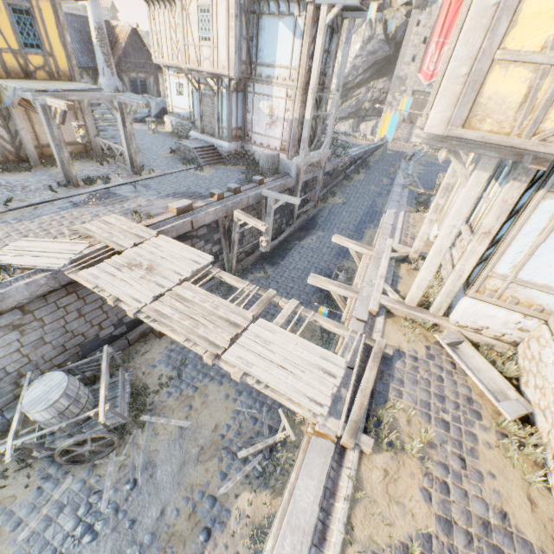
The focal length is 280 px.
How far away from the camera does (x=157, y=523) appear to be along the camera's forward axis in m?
5.83

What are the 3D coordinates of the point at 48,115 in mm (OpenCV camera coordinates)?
(-7958, -5632, 9664)

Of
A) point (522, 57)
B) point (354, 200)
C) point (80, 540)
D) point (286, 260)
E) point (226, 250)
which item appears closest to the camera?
point (522, 57)

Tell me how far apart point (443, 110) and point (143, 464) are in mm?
9405

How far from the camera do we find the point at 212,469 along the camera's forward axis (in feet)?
22.0

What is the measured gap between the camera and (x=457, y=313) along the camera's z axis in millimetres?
6305

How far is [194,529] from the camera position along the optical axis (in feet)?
19.1

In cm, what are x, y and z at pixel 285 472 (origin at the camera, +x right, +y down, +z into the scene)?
(20, 480, 681)

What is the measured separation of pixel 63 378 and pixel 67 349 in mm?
1921

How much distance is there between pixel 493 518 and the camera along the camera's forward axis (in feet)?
12.5

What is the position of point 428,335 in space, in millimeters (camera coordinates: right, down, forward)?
(3525, 1364, 6465)

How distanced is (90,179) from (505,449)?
1492 cm

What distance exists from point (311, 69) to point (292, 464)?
51.6 ft

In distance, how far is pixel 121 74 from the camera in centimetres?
2283

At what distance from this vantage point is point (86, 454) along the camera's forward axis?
6145mm

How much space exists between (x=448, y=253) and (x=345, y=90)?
4289 cm

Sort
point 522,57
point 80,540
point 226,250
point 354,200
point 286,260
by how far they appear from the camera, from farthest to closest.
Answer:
point 354,200
point 286,260
point 226,250
point 80,540
point 522,57

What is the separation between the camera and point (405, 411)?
16.1 ft

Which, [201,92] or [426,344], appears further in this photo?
[201,92]

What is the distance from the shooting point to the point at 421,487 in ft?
13.1

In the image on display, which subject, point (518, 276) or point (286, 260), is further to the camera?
point (286, 260)

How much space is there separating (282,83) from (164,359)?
13.1m

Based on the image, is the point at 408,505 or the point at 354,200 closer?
the point at 408,505
